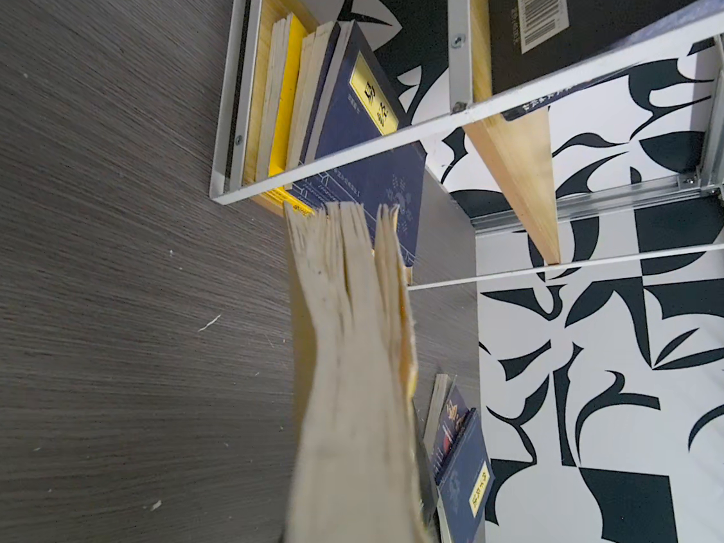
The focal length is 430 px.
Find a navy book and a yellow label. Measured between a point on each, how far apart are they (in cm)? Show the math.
Navy book: pixel (358, 115), depth ≈ 36.8 cm
Yellow label: pixel (482, 479), depth ≈ 71.5 cm
Offset across the image ≈ 48.7 cm
Depth offset = 71.5 − 36.8 = 34.7 cm
Total distance = √(offset across the image² + depth offset²) = √(48.7² + 34.7²) = 59.8 cm
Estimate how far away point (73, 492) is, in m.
0.235
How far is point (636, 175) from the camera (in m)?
0.806
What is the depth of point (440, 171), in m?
0.817
